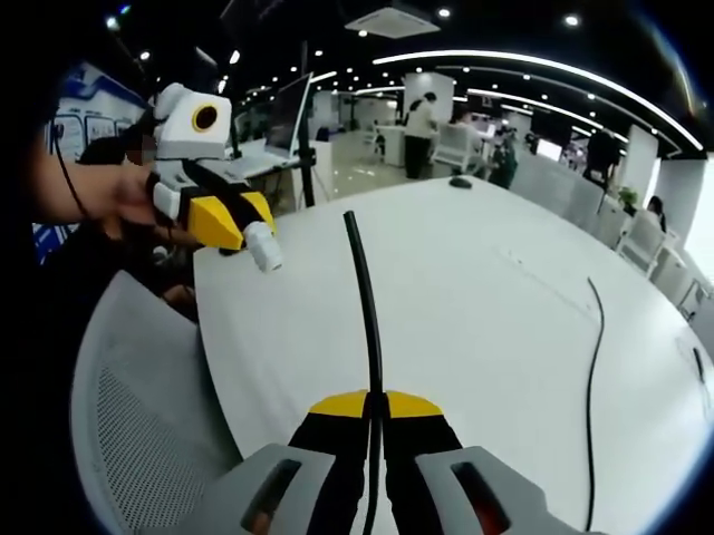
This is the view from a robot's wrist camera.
In camera coordinates, the point at [430, 463] has a depth of 48 mm.
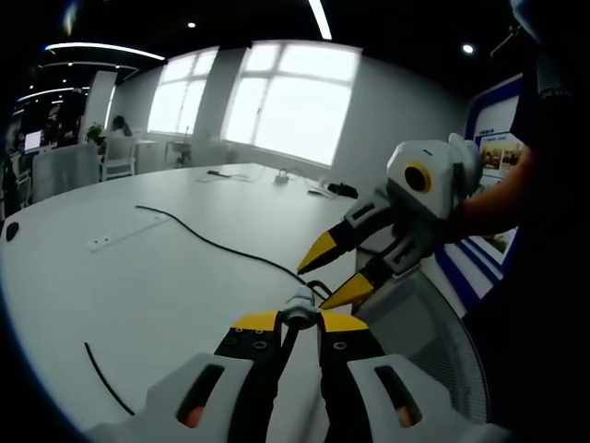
In camera coordinates, the point at [428, 126] has a depth of 1792 mm.
